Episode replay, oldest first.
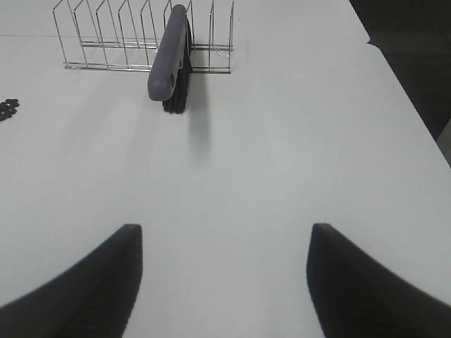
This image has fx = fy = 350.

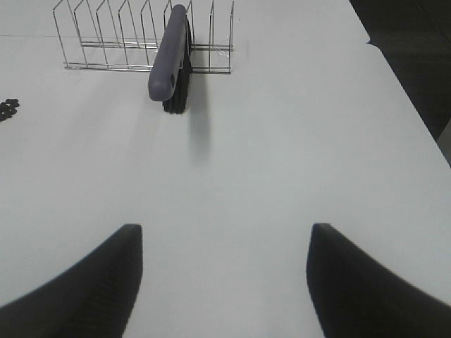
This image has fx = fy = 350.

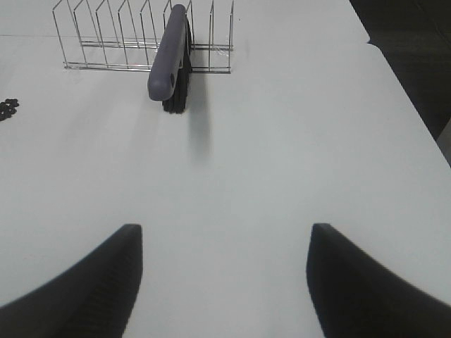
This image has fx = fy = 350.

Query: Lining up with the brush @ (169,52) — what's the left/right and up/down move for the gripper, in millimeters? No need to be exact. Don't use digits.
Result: Left: sixty-two millimetres; up: thirty-six millimetres.
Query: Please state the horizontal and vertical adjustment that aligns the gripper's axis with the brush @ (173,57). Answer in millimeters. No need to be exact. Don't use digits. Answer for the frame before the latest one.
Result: Left: fifty-eight millimetres; up: thirty-two millimetres.
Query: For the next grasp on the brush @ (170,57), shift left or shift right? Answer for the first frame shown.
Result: Left.
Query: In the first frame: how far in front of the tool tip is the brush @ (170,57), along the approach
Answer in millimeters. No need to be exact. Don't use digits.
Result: Three hundred forty-seven millimetres.
